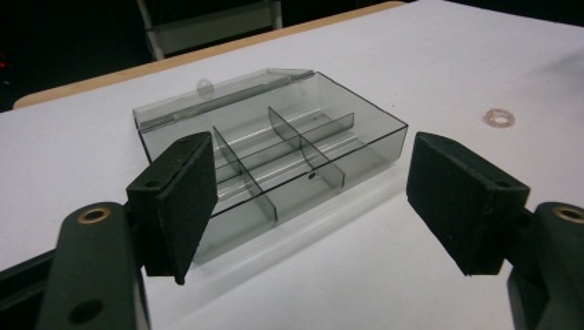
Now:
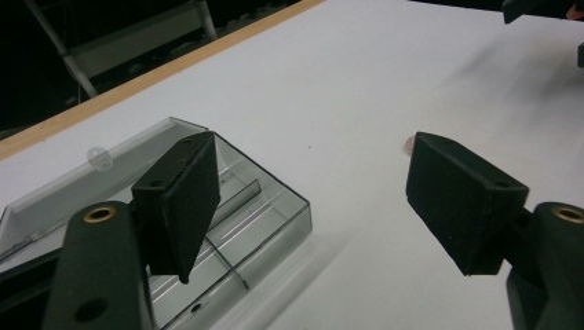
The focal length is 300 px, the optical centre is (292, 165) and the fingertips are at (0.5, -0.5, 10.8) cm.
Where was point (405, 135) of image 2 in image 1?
[485, 109]
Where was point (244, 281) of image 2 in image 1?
[344, 176]
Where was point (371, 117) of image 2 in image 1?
[452, 93]
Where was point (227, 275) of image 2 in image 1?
[329, 163]
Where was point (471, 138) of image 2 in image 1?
[550, 120]
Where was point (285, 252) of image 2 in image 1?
[370, 171]
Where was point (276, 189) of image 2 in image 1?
[370, 120]
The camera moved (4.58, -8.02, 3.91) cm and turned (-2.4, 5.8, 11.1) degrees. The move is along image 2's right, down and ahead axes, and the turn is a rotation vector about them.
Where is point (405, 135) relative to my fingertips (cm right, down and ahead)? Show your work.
Same point in image 1: (485, 109)
Lens distortion: small
With the camera's turn undone = (485, 109) rotated by (2.4, -5.8, -11.1) degrees = (432, 68)
Shift in y = 68 - 135 = -67 px
Pixels from centre = 68 - 165 = -97 px
Depth = (focal length × move down - pixels from centre × move ahead) / shift = (300 × (-8.02) - (-97) × 3.91) / (-67) = (-2406 - (-379.27)) / (-67) = -2026.73 / (-67) = 30.2 cm
Right of the camera = (x - centre x) × depth / focal length = (405 - 292) × 30.2 / 300 = 11.4 cm
Down from the camera = (y - centre y) × depth / focal length = (135 - 165) × 30.2 / 300 = -3.0 cm
Offset = (right, down, depth) - fingertips = (11.4, -3.0, 30.2) - (0.5, -0.5, 10.8) = (10.9, -2.5, 19.4) cm
Would the fingertips close on that exact spot? no
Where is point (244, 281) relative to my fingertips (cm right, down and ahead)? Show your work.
Same point in image 1: (344, 176)
Lens distortion: small
With the camera's turn undone = (344, 176) rotated by (2.4, -5.8, -11.1) degrees = (313, 156)
Shift in y = 156 - 281 = -125 px
Pixels from centre = 156 - 165 = -9 px
Depth = (focal length × move down - pixels from centre × move ahead) / shift = (300 × (-8.02) - (-9) × 3.91) / (-125) = (-2406 - (-35.19)) / (-125) = -2370.81 / (-125) = 19.0 cm
Right of the camera = (x - centre x) × depth / focal length = (244 - 292) × 19.0 / 300 = -3.0 cm
Down from the camera = (y - centre y) × depth / focal length = (281 - 165) × 19.0 / 300 = 7.3 cm
Offset = (right, down, depth) - fingertips = (-3.0, 7.3, 19.0) - (0.5, -0.5, 10.8) = (-3.5, 7.8, 8.2) cm
Would the fingertips close on that exact spot? no
